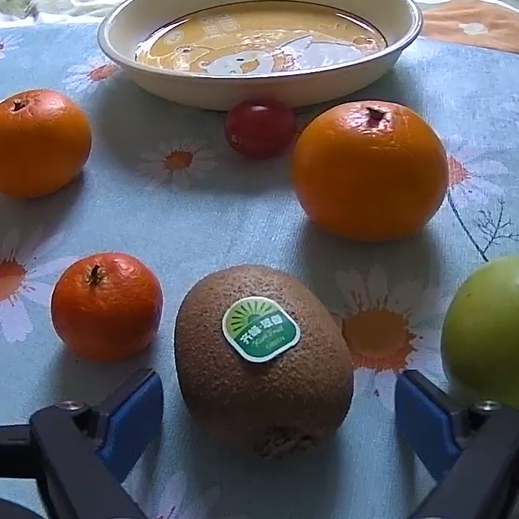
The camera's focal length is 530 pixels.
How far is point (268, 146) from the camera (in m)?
0.243
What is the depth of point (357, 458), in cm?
15.1
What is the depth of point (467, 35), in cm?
75.2
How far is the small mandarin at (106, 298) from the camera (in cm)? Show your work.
True size ~ 3.7 cm
Edges: (106, 252), (106, 363)
Apparent size = 363 - 252 = 111 px
Distance from the camera = focal length * true size / apparent size = 530 * 3.7 / 111 = 17.7 cm
